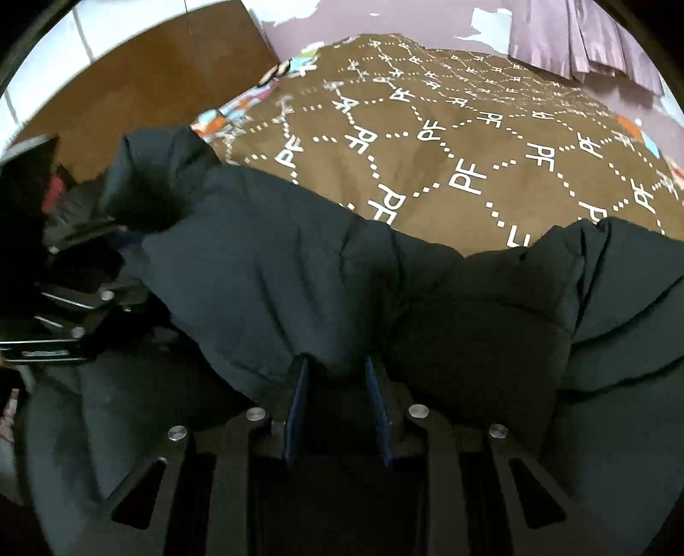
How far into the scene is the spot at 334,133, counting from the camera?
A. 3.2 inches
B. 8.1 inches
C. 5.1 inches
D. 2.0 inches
B.
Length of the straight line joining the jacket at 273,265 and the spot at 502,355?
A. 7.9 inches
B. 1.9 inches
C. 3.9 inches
C.
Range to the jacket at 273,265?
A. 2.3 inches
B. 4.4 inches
B.
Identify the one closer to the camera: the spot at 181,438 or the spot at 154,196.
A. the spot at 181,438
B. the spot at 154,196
A.
